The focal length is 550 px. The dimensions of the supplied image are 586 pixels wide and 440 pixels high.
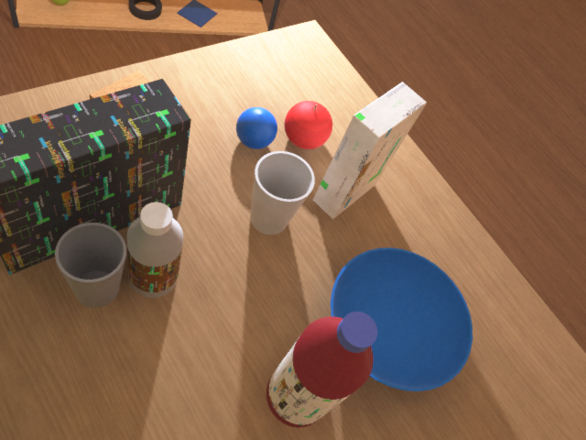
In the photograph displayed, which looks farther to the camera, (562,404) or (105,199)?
(562,404)

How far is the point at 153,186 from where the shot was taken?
2.046 feet

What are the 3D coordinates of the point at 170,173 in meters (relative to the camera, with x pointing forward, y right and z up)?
(0.623, -0.138, 0.052)

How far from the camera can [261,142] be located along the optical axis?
0.739m

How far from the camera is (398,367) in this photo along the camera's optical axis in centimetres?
64.7

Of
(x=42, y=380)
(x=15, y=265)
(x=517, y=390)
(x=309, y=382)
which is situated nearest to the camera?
(x=309, y=382)

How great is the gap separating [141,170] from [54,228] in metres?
0.109

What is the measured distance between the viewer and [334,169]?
2.233 ft

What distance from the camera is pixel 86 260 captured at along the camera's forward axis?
60.2 centimetres

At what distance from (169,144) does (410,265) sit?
33.1 centimetres

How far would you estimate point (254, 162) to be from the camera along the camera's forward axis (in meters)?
0.760

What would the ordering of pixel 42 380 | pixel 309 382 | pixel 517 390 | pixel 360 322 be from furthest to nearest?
1. pixel 517 390
2. pixel 42 380
3. pixel 309 382
4. pixel 360 322

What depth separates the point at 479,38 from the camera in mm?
2327

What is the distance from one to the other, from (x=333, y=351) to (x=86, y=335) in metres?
0.288

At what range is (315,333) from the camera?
18.75 inches

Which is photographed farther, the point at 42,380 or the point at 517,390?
the point at 517,390

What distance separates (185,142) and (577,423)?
573 mm

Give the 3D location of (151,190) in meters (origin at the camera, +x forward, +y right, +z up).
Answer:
(0.628, -0.161, 0.034)

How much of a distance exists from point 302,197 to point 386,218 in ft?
0.595

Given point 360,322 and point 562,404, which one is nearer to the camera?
point 360,322

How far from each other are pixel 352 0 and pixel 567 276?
1346 mm

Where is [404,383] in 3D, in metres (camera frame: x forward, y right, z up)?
(0.618, 0.125, -0.183)

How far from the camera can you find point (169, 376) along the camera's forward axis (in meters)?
0.587
